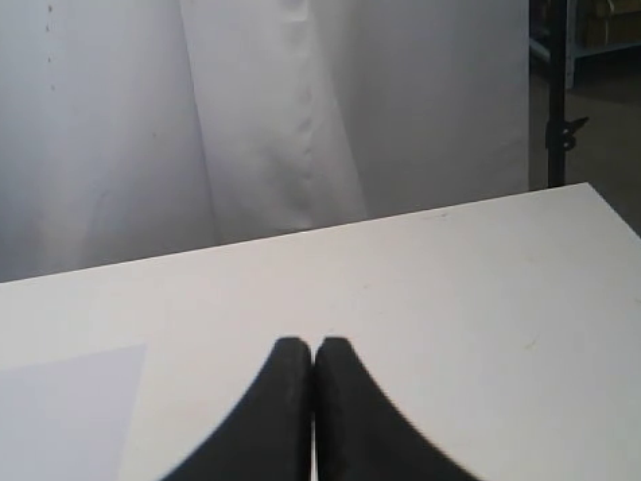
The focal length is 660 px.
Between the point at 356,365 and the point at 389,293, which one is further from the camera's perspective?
the point at 389,293

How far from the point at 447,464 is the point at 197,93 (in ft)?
2.424

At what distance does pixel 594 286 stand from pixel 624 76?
316.0 centimetres

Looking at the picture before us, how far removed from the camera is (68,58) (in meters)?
0.745

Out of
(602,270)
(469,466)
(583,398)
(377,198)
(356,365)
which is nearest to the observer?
(356,365)

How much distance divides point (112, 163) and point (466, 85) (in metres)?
0.475

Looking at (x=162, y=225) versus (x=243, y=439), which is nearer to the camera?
(x=243, y=439)

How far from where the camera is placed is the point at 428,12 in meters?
0.842

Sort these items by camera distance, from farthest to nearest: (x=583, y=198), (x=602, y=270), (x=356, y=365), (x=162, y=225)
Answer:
1. (x=162, y=225)
2. (x=583, y=198)
3. (x=602, y=270)
4. (x=356, y=365)

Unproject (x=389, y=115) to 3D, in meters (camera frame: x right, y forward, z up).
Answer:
(0.090, 0.866, 0.163)

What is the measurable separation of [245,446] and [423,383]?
0.405 m

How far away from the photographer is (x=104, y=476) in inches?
17.00

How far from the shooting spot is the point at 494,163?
976 millimetres

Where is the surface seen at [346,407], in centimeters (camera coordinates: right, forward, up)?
(0.4, 9.0, -2.3)

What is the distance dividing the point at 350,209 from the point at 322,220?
0.142ft

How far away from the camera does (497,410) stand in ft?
1.437

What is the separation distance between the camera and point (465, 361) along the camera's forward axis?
48.2cm

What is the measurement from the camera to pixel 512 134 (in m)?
0.970

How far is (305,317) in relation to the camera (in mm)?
553

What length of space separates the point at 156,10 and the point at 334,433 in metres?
0.725

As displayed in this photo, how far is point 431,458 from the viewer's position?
77mm

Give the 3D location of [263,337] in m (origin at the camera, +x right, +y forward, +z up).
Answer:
(-0.046, 0.535, -0.078)

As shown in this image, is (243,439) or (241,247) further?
(241,247)
